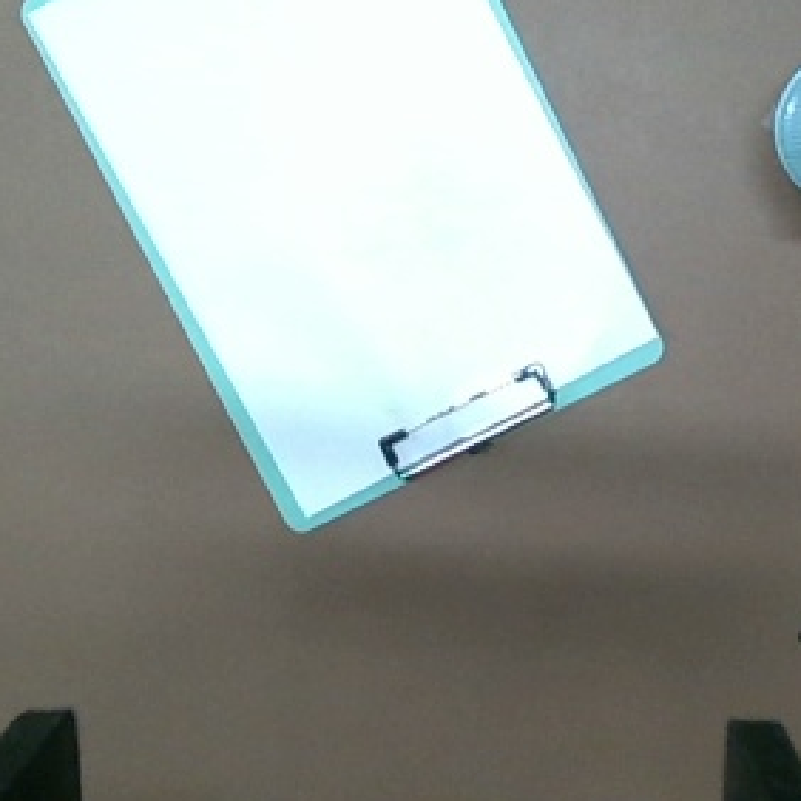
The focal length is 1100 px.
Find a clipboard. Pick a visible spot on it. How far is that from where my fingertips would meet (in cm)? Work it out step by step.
Where the fingertips would meet: pixel (411, 746), depth ≈ 16.4 cm
Clipboard: pixel (296, 83), depth ≈ 56.2 cm
Forward = object depth − fingertip depth = 56.2 − 16.4 = 39.8 cm
Right of the fingertips ≈ -8.5 cm
Down from the fingertips ≈ -19.4 cm
Total distance = √(forward² + right² + down²) = √(39.8² + (-8.5)² + (-19.4)²) = 45.1 cm
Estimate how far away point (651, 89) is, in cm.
56.7
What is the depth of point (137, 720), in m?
0.60
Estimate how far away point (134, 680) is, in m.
0.60
